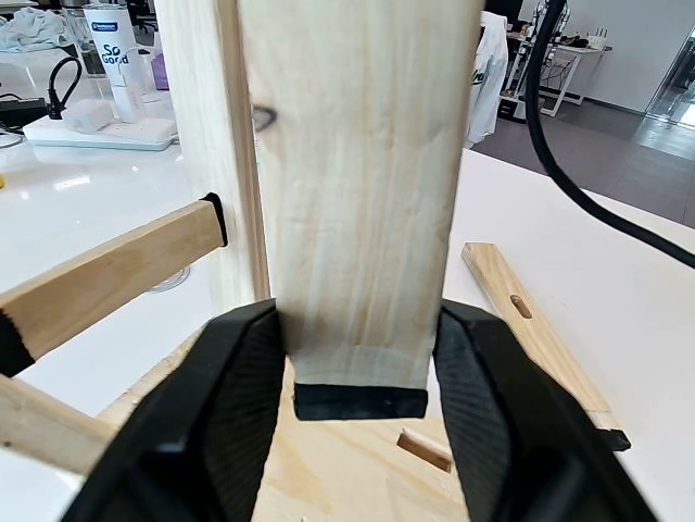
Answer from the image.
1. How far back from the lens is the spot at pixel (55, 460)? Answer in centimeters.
I'd say 11.8 cm.
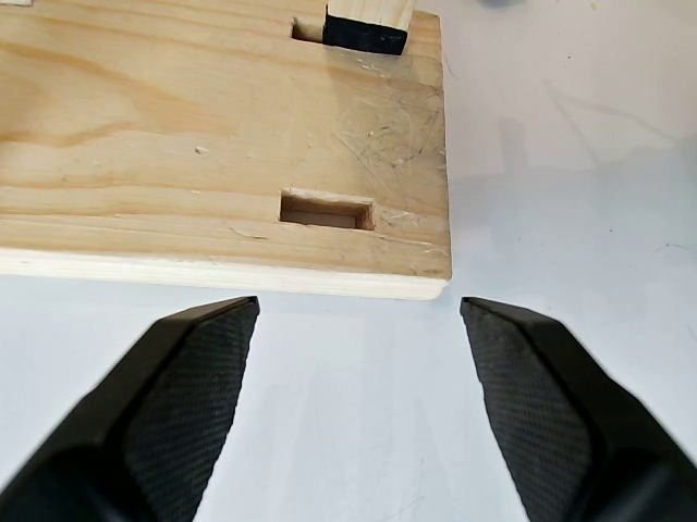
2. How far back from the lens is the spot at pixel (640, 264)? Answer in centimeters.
I'd say 17.2 cm.
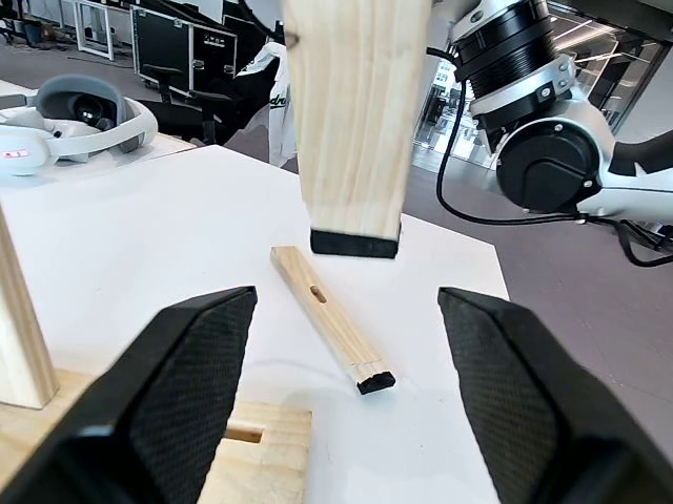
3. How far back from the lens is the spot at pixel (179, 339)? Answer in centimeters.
I'd say 6.3 cm.
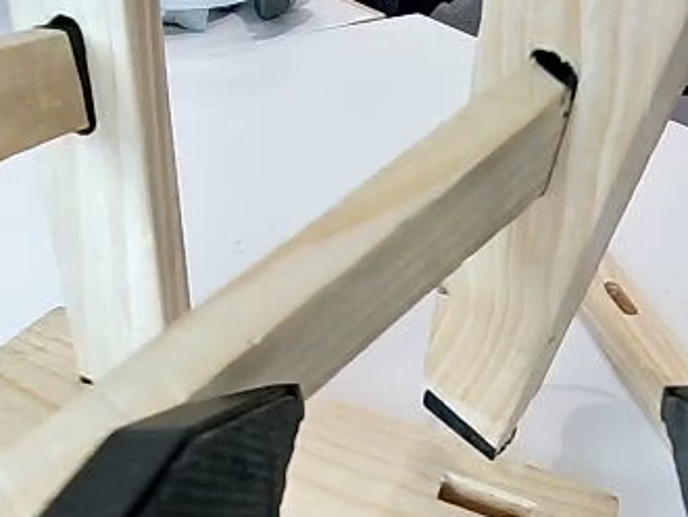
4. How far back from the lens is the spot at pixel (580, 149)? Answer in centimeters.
I'd say 14.0 cm.
